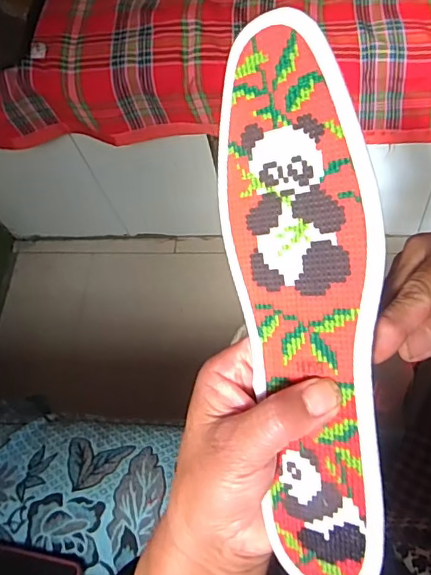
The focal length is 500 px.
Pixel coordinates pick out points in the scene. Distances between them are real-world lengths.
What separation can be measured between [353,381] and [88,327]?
1164mm

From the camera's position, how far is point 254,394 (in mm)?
232

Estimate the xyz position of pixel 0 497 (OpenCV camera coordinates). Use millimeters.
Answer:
(-262, 260, 663)

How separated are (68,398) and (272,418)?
45.55 inches

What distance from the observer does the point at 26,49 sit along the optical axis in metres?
0.842

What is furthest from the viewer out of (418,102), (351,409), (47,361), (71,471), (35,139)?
(47,361)

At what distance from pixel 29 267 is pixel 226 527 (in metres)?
1.218

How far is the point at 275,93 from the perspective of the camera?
0.206 m

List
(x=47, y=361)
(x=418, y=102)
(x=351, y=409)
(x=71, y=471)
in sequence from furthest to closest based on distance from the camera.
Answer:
(x=47, y=361) → (x=418, y=102) → (x=71, y=471) → (x=351, y=409)

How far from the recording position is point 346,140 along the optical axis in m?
0.186

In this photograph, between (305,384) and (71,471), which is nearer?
(305,384)

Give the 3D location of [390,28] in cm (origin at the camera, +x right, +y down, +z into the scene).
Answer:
(26.8, -39.5, 73.8)

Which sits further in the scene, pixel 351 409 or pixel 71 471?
pixel 71 471

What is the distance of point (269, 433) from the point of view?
0.652 feet

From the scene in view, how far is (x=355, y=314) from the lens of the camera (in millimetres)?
194

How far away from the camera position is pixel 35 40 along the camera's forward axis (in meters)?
0.845

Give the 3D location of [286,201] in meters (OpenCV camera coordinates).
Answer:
(0.031, -0.036, 0.210)

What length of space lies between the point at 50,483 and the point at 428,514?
1.485ft

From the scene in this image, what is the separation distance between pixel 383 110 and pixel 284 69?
25.86 inches

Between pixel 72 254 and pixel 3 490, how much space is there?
74.7cm

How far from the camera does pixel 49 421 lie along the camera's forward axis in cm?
74.8

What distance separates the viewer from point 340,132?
18.7cm

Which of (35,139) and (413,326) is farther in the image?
(35,139)
